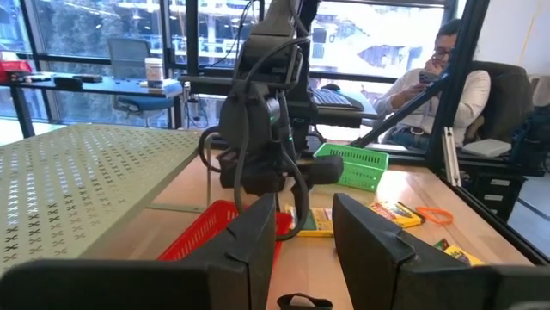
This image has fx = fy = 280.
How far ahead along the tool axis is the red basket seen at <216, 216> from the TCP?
24.2 cm
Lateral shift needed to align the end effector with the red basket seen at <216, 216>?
9.6 cm left
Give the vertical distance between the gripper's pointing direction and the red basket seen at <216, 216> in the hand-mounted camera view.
15.5 cm down
